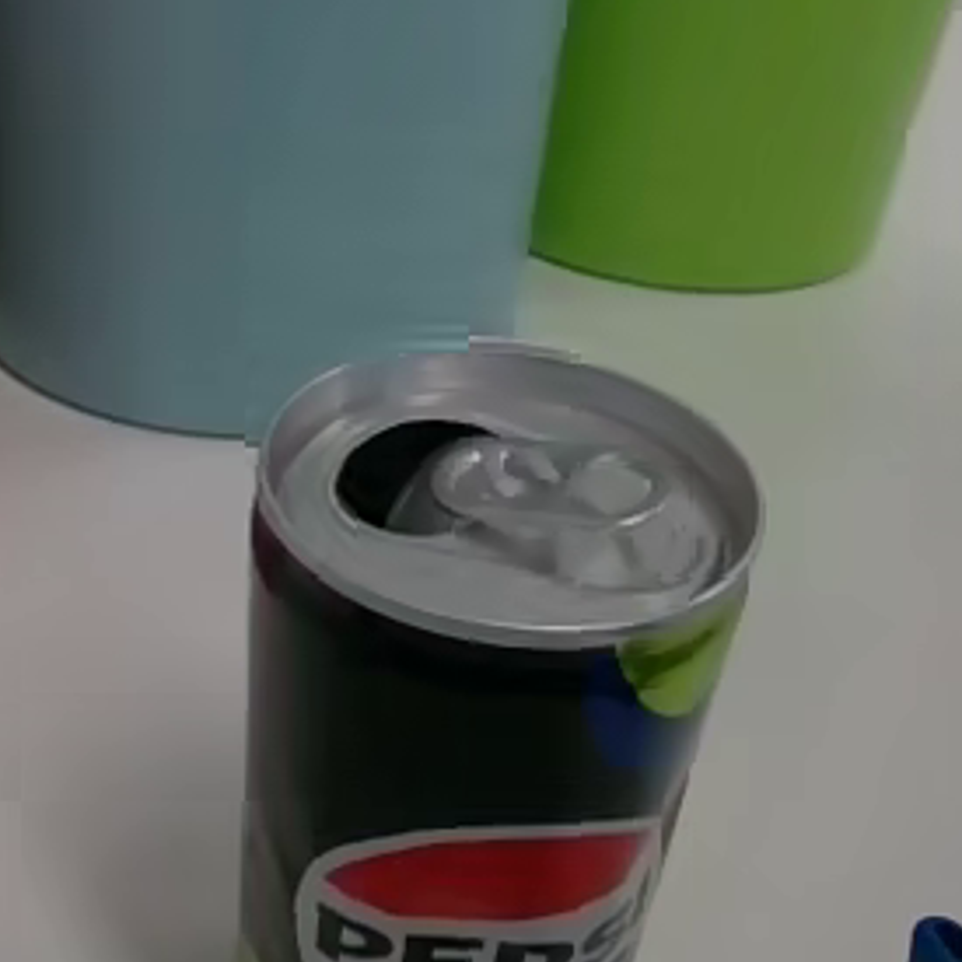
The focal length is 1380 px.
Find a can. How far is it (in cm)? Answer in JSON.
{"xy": [484, 659], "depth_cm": 12.5}
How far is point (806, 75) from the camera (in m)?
0.373
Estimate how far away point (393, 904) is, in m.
0.147
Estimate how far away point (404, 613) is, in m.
0.126
